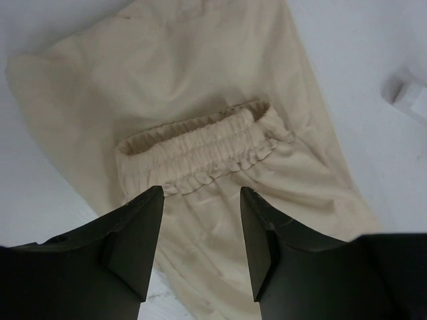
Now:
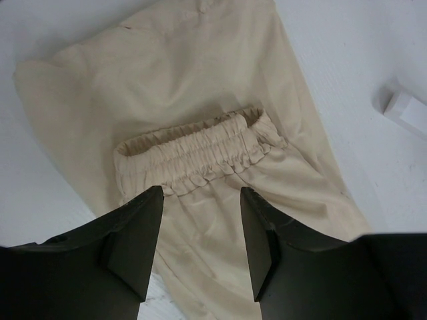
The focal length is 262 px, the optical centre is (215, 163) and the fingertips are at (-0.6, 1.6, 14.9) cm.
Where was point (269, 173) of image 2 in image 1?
[276, 169]
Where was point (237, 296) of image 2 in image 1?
[244, 294]
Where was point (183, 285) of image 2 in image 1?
[189, 283]
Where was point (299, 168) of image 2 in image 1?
[307, 163]
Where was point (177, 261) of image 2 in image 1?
[182, 260]
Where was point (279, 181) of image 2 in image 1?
[286, 177]
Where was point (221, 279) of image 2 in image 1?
[228, 278]
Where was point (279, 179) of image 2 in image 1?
[287, 175]
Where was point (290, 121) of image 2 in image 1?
[297, 114]
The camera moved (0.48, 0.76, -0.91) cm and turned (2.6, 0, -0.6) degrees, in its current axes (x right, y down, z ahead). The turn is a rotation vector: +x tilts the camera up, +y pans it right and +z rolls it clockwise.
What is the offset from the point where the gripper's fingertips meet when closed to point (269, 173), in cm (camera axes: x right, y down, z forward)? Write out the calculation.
Same point in image 1: (276, 169)
Lens distortion: small
Corrected for the turn = (276, 169) rotated by (-2.6, 0, 0.6) degrees = (276, 182)
Shift in y = 182 - 173 = 9 px, too small to triangulate
Estimated depth ~ 24.7 cm
Right of the camera = (x - centre x) * depth / focal length = (269 - 215) * 24.7 / 262 = 5.1 cm
Down from the camera = (y - centre y) * depth / focal length = (173 - 163) * 24.7 / 262 = 0.9 cm
Offset = (right, down, depth) - fingertips = (5.1, 0.9, 24.7) - (-0.6, 1.6, 14.9) = (5.7, -0.7, 9.8) cm
Would closing now pinch that exact spot? no
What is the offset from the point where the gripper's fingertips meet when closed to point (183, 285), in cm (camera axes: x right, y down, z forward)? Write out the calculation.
Same point in image 1: (189, 283)
Lens distortion: small, but the point shifts too little to triangulate reliably
Estimated depth ~ 24.5 cm
Right of the camera = (x - centre x) * depth / focal length = (183 - 215) * 24.5 / 262 = -3.0 cm
Down from the camera = (y - centre y) * depth / focal length = (285 - 163) * 24.5 / 262 = 11.4 cm
Offset = (right, down, depth) - fingertips = (-3.0, 11.4, 24.5) - (-0.6, 1.6, 14.9) = (-2.4, 9.8, 9.6) cm
Would closing now pinch that exact spot? no
